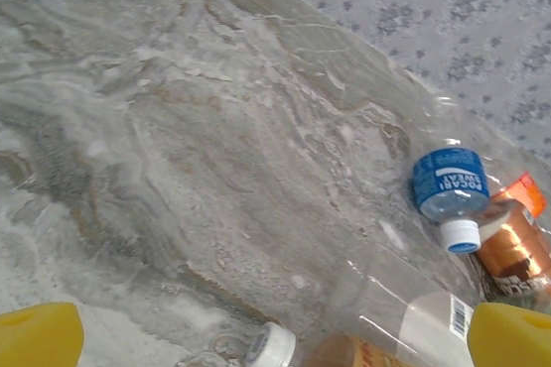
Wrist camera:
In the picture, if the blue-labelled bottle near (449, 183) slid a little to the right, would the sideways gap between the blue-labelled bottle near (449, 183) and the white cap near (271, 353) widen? yes
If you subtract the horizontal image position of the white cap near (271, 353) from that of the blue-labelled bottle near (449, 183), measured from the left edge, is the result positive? yes
